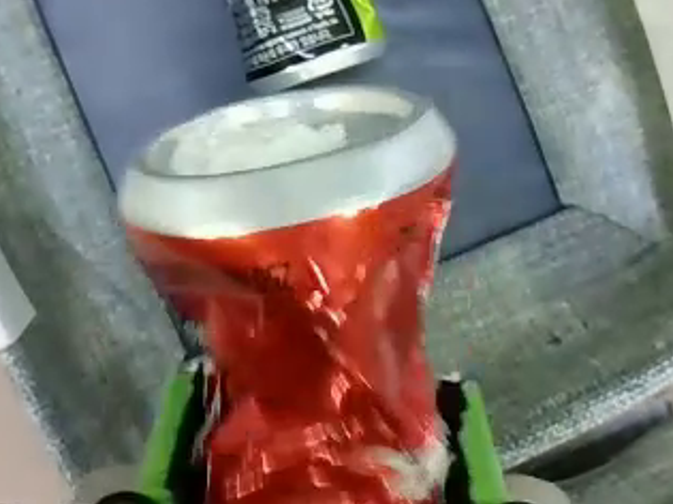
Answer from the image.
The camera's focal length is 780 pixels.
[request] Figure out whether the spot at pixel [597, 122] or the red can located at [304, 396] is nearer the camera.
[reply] The red can located at [304, 396]
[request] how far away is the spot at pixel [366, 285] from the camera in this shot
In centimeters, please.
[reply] 10.6 cm
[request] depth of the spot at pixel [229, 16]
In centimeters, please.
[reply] 28.0 cm
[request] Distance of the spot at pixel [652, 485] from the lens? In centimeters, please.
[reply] 26.3 cm
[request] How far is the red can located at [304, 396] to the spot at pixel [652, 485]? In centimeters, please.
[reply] 20.6 cm
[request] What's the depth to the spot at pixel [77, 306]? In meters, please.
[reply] 0.267 m
